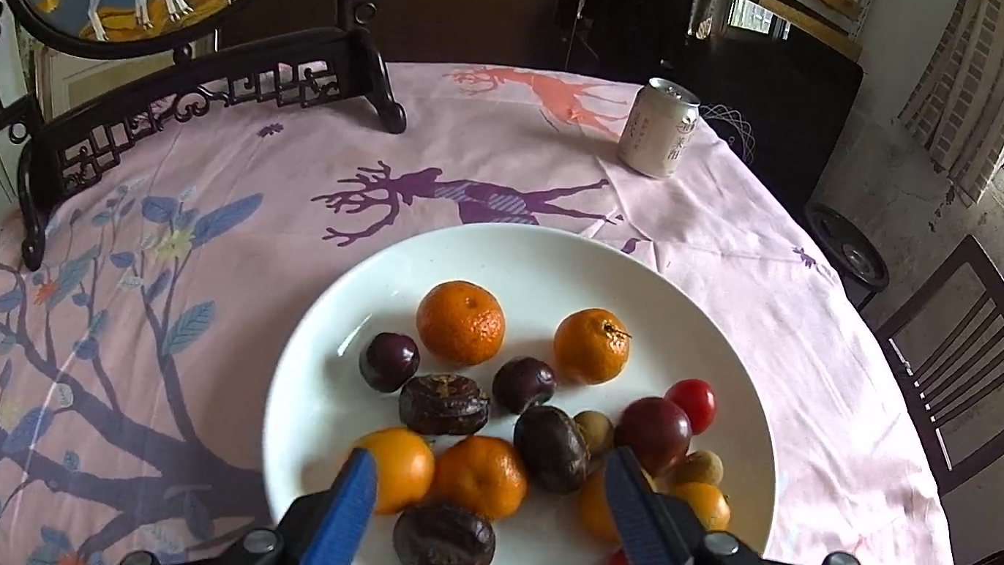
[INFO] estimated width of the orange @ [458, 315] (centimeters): 4.5
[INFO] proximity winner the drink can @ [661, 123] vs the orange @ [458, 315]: orange
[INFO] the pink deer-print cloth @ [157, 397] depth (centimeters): 20.2
